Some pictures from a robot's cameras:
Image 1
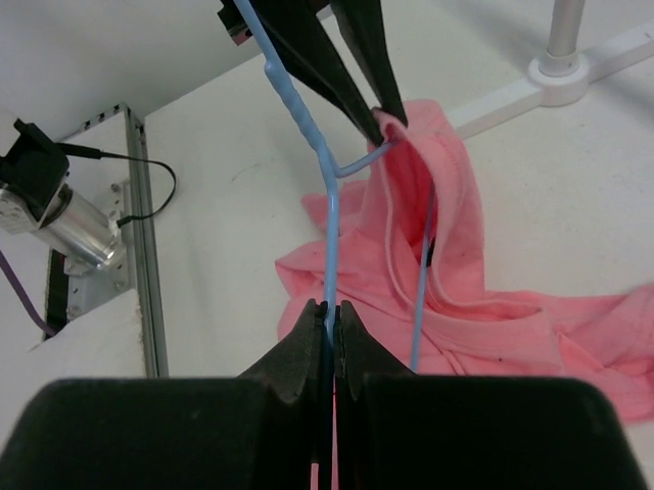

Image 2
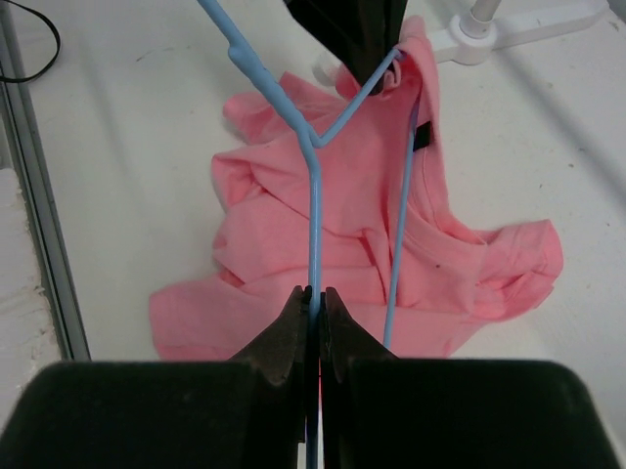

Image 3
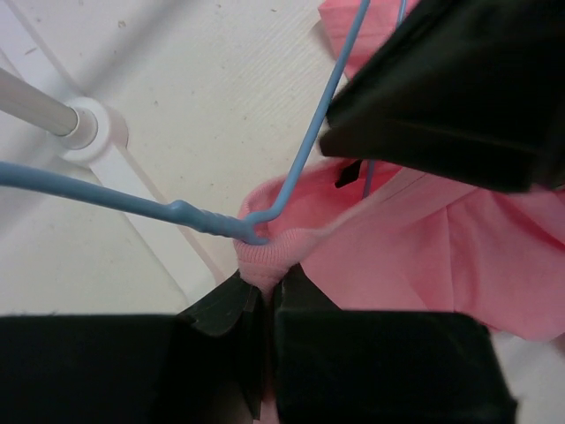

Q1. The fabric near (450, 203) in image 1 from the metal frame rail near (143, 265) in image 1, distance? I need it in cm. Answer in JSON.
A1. {"result_cm": 37.9}

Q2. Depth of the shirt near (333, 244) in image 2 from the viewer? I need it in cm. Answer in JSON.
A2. {"result_cm": 30.0}

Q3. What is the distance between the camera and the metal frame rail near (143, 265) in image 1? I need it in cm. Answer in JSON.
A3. {"result_cm": 45.9}

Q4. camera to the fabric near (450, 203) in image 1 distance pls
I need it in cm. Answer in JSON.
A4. {"result_cm": 20.4}

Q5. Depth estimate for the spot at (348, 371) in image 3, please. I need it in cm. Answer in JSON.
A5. {"result_cm": 3.1}

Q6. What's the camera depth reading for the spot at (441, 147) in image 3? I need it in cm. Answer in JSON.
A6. {"result_cm": 11.8}

